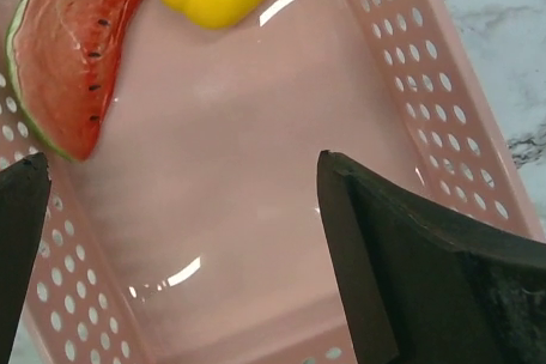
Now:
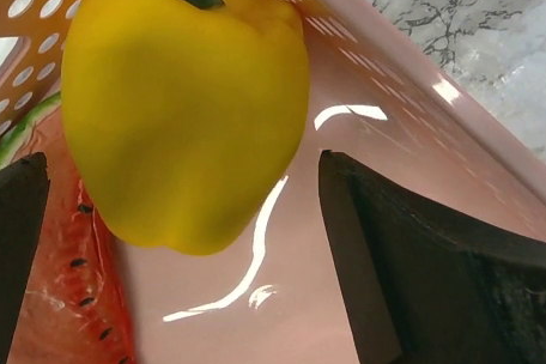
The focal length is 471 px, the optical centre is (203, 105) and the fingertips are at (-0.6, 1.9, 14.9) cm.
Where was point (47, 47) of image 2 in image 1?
out of view
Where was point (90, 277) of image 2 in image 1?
[106, 38]
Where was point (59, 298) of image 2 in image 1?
[78, 40]
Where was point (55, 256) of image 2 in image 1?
[92, 8]
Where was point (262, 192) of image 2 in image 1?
out of view
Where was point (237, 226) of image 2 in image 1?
[241, 11]
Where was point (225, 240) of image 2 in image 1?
[228, 13]
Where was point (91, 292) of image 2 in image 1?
[100, 50]
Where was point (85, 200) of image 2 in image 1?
out of view
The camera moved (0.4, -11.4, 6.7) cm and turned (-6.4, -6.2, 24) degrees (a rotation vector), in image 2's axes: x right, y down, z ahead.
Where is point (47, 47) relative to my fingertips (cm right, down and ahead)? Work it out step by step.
Same point in image 1: out of view, so can't triangulate
Depth by eye ≈ 15.1 cm
Right of the camera = (x - centre x) · depth / focal length = (47 - 203) · 15.1 / 471 = -5.0 cm
Down from the camera = (y - centre y) · depth / focal length = (47 - 105) · 15.1 / 471 = -1.9 cm
Offset = (right, down, depth) - fingertips = (-5.0, -1.9, 15.1) - (-0.6, 1.9, 14.9) = (-4.4, -3.8, 0.2) cm
If I closed now, would that point be between the fingertips? no
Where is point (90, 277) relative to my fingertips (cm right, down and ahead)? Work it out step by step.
Same point in image 1: (106, 38)
Lens distortion: small
With the camera's turn undone = (106, 38) rotated by (6.4, 6.2, -24) degrees = (126, 22)
Shift in y = 22 - 277 = -255 px
Pixels from centre = 22 - 105 = -83 px
Depth = (focal length · move down - pixels from centre · move ahead) / shift = (471 · (-11.4) - (-83) · 6.7) / (-255) = (-5369.4 - (-556.1)) / (-255) = -4813.3 / (-255) = 18.9 cm
Right of the camera = (x - centre x) · depth / focal length = (90 - 203) · 18.9 / 471 = -4.5 cm
Down from the camera = (y - centre y) · depth / focal length = (277 - 105) · 18.9 / 471 = 6.9 cm
Offset = (right, down, depth) - fingertips = (-4.5, 6.9, 18.9) - (-0.6, 1.9, 14.9) = (-3.9, 5.0, 4.0) cm
If I closed now, would that point be between the fingertips? no
